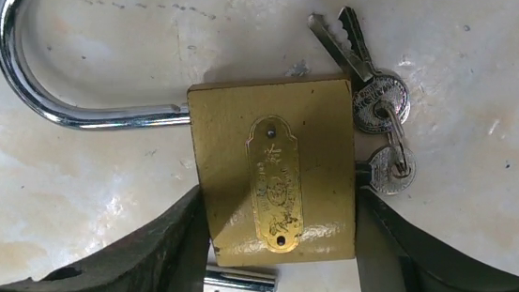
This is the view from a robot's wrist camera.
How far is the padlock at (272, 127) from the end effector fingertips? 1.3 in from the fingertips.
